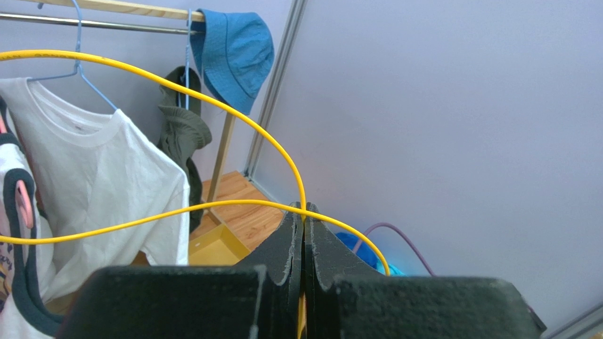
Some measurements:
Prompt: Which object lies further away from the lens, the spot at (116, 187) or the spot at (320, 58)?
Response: the spot at (320, 58)

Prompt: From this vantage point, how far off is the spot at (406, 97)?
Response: 30.9 inches

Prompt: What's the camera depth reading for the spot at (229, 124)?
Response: 30.5 inches

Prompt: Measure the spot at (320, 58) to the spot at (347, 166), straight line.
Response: 13.3 inches

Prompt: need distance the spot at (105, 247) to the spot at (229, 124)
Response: 15.2 inches

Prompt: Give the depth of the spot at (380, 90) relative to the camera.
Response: 32.5 inches

